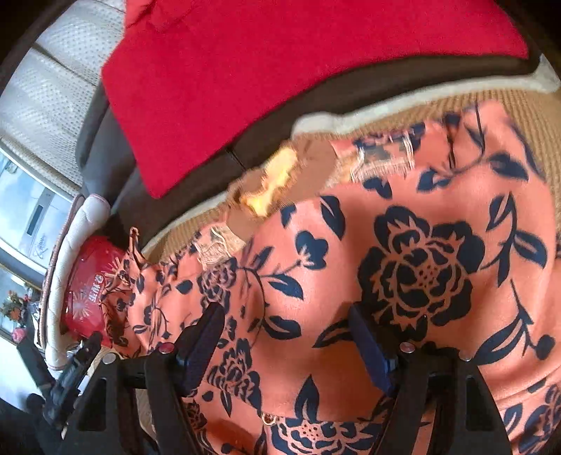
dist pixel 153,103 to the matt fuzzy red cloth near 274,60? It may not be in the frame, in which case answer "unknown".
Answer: About 28 cm, straight-line.
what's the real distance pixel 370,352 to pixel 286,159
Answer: Looks like 21 cm.
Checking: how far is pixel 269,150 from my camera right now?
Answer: Estimated at 36 cm.
